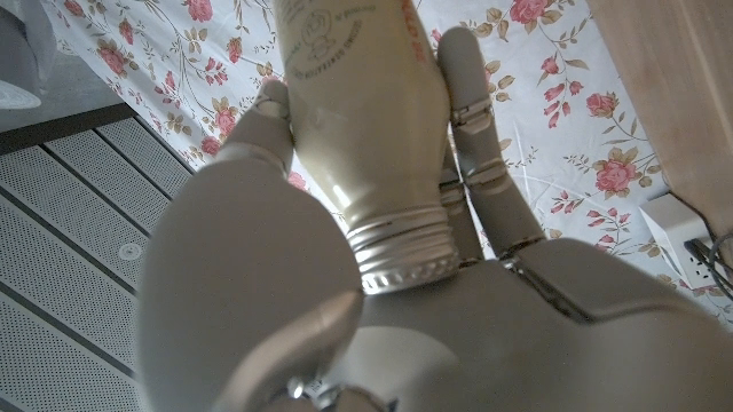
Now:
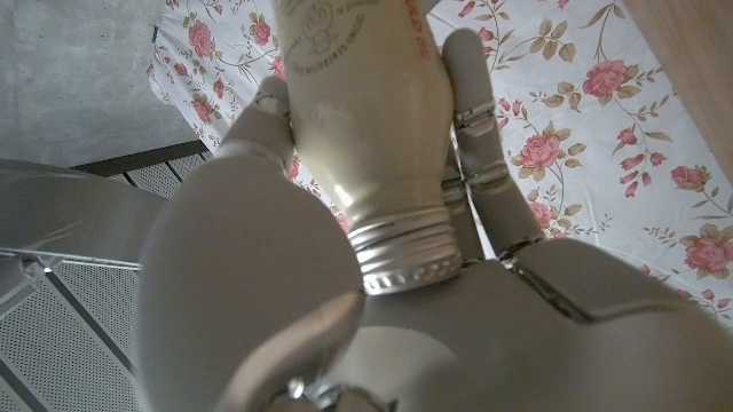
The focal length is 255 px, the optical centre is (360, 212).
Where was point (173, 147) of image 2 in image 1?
[99, 110]
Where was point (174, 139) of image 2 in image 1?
[98, 101]
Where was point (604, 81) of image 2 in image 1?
[529, 6]
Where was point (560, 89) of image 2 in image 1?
[489, 17]
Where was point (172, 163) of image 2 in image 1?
[101, 129]
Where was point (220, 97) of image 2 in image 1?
[130, 43]
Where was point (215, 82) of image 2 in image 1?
[121, 24]
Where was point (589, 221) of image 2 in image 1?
[518, 154]
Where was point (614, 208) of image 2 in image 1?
[539, 140]
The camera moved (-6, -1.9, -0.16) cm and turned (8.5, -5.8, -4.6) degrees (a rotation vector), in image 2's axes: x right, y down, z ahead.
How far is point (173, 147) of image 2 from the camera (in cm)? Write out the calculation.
Match in image 1: (99, 110)
Lens distortion: small, but non-square pixels can throw off triangulation
Depth ~ 144.1 cm
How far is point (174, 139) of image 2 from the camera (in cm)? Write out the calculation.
Match in image 1: (98, 101)
Lens distortion: small, but non-square pixels can throw off triangulation
Depth ~ 140.8 cm
